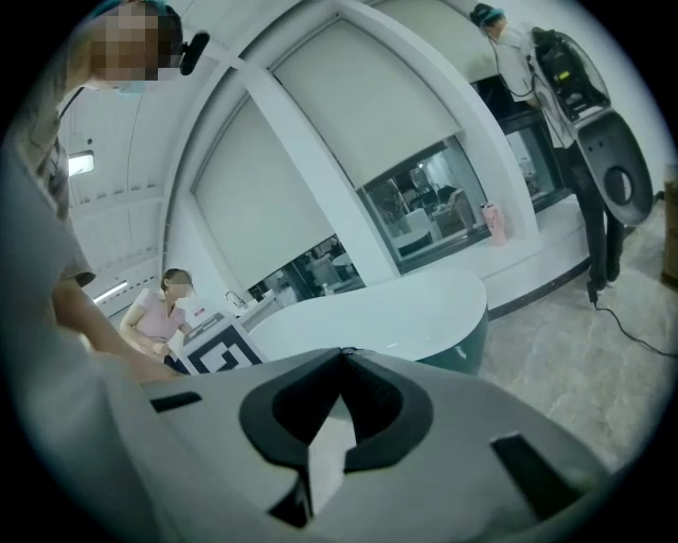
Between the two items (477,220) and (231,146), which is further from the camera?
(231,146)

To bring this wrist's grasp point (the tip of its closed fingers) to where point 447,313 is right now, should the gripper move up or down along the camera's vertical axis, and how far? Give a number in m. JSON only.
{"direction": "down", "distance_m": 0.153}

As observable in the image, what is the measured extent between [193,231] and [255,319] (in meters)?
1.55

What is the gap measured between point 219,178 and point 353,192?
150.9 centimetres

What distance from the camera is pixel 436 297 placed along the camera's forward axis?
2.476 feet

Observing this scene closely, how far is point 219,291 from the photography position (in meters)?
1.78

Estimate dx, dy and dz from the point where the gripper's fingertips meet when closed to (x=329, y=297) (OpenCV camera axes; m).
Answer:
(-0.058, 0.128, 1.005)

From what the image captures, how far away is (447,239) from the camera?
1065 mm

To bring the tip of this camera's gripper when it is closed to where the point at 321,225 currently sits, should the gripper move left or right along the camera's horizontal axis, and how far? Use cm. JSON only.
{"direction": "left", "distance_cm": 12.3}

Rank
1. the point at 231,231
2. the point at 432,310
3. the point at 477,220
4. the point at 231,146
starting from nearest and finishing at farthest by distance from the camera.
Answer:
the point at 432,310, the point at 477,220, the point at 231,146, the point at 231,231

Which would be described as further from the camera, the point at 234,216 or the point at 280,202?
the point at 234,216

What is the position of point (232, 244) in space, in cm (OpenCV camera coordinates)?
(-120.6, -30.8, 160.7)

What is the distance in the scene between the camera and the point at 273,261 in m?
1.46

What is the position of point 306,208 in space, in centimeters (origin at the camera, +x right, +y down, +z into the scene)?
(-24.2, -47.1, 113.3)

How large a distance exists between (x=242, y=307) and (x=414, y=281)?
1.64m

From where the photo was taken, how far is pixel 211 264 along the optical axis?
1650 mm

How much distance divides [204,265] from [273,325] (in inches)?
59.59

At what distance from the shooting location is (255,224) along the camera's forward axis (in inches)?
53.70

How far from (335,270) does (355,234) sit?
23.04 inches

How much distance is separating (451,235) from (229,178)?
2.07 metres

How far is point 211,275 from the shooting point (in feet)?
5.71

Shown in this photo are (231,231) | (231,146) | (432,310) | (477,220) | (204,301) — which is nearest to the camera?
(432,310)

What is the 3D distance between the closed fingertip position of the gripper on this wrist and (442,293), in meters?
0.81

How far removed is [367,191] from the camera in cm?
111.3

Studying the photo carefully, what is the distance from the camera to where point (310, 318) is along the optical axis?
1.12 m

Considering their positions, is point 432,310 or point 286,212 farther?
point 286,212

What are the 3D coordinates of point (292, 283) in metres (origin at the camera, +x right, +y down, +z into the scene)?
(-0.457, 0.118, 1.543)
